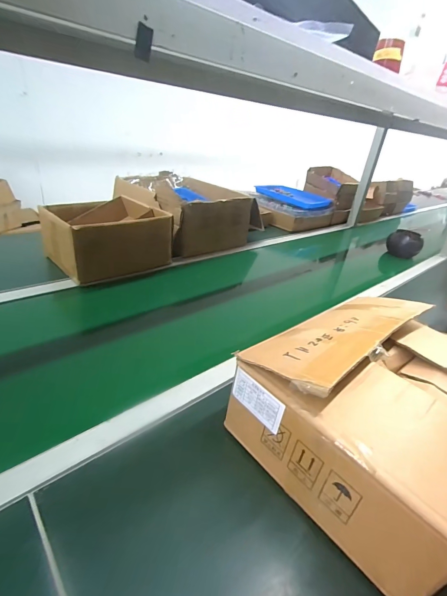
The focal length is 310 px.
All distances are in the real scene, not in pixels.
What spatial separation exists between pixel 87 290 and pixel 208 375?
0.430 metres

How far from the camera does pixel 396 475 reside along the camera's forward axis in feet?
0.954

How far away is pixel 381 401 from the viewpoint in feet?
1.164

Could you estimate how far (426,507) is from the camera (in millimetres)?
270

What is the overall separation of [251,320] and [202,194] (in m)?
0.548

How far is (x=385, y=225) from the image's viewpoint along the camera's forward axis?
2.011 metres

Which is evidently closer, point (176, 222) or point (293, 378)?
point (293, 378)

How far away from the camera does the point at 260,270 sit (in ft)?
4.454

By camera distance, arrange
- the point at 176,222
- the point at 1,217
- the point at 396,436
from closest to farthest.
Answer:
the point at 396,436
the point at 176,222
the point at 1,217

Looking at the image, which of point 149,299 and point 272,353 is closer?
point 272,353

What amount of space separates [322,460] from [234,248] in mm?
880

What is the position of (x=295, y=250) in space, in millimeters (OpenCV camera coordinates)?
(344, -228, 1496)

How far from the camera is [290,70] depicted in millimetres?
391

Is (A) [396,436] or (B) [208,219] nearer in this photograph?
(A) [396,436]

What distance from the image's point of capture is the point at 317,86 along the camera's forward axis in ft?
1.423

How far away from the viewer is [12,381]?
66.9cm

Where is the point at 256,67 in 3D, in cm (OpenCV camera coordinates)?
(3.7, -26.1, 35.6)

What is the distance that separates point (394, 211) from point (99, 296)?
1.893 m

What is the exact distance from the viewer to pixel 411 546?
0.934 feet

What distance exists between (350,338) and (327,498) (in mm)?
186

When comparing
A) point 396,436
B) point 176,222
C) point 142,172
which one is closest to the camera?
point 396,436

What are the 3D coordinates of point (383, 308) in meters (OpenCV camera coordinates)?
(0.257, 0.016, 0.505)

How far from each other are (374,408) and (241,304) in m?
0.746
